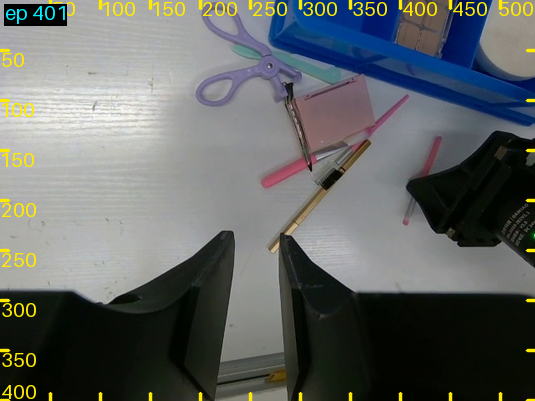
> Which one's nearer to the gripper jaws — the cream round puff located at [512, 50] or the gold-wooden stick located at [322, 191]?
the gold-wooden stick
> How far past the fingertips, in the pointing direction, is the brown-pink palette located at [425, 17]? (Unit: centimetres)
21.6 cm
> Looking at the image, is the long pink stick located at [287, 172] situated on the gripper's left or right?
right
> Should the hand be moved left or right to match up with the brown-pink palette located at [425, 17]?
right
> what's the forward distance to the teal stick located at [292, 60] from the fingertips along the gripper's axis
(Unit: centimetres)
20.8 cm
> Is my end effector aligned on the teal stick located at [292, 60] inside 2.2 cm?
no
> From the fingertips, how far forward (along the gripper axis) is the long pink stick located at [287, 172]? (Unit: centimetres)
14.6 cm
